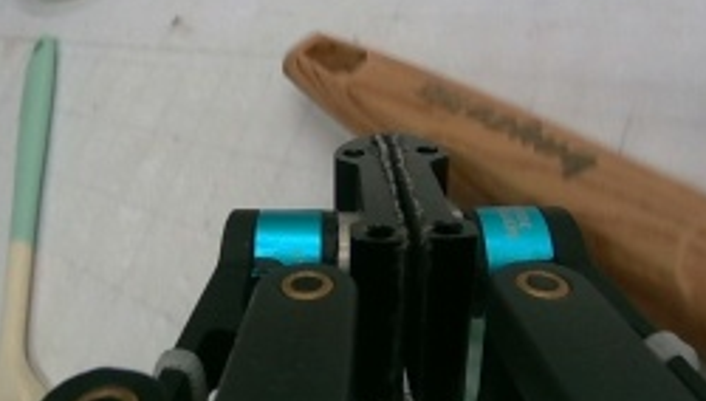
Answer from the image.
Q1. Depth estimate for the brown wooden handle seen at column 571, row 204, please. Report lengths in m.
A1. 0.087

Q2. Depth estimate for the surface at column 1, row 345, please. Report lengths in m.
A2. 0.180

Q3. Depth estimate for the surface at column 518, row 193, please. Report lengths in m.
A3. 0.093

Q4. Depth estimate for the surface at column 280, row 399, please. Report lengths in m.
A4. 0.053

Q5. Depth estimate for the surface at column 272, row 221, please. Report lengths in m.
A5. 0.086

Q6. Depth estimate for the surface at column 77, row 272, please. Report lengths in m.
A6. 0.185

